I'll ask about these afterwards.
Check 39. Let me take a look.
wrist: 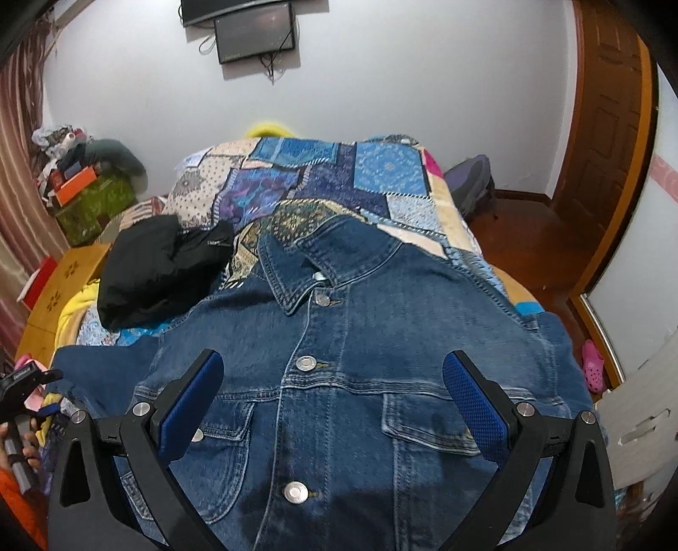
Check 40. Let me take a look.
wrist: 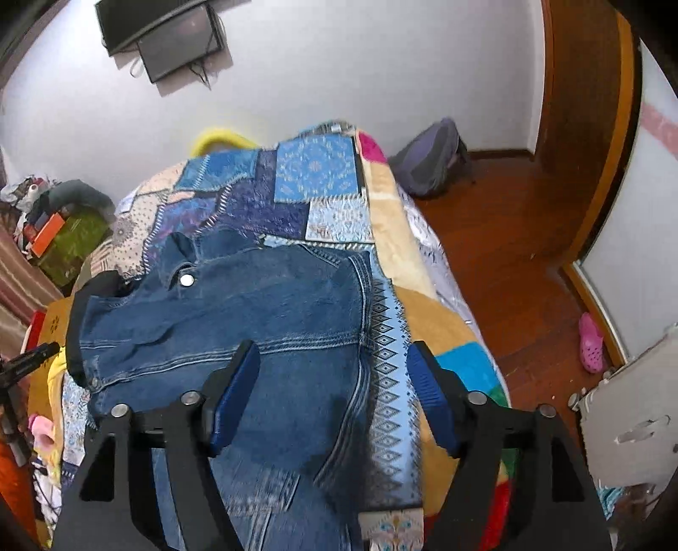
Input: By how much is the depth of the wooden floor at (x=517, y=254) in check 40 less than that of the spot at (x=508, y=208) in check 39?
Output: 53.3 centimeters
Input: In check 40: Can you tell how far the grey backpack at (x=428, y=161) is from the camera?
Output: 111.2 centimeters
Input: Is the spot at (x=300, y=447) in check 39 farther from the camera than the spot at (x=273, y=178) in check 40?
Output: No
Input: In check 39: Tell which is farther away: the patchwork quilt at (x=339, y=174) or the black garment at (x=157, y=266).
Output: The patchwork quilt
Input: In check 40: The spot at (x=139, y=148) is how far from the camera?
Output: 102.8 centimeters
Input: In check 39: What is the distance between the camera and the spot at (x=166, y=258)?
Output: 34.6 centimeters
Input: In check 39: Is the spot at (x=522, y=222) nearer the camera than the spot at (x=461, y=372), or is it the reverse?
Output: The spot at (x=461, y=372)
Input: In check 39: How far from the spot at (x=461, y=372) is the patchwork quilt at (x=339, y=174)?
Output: 60.8 centimeters
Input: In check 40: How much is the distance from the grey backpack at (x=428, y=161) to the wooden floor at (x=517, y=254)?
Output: 60.6 centimeters
